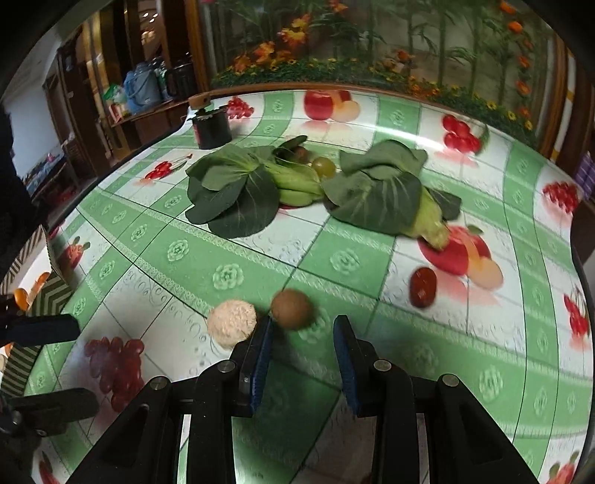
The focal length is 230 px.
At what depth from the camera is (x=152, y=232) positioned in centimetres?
19.1

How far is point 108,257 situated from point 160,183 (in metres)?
0.129

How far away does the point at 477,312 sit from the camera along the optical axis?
0.414 ft

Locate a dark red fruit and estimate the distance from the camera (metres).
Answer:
(423, 287), 0.128 metres

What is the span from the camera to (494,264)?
0.150 meters

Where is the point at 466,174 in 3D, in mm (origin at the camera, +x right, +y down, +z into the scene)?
(218, -117, 222)

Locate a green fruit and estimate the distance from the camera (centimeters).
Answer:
[324,166], 20.6 centimeters

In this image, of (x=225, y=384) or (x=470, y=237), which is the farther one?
(x=470, y=237)

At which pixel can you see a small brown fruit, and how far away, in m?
(292, 308), 0.117 m

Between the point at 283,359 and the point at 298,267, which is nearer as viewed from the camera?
the point at 283,359

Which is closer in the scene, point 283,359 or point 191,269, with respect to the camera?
point 283,359

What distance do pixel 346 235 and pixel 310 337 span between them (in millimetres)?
86

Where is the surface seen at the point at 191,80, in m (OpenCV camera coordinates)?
(-0.609, -1.041, 0.876)

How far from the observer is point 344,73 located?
0.750 metres

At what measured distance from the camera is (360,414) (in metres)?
0.064

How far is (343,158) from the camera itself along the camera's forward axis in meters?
0.178

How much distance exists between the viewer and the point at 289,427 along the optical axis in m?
0.095

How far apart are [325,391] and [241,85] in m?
1.309

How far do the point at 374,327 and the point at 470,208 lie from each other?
19.0cm

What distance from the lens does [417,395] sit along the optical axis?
6.4 centimetres
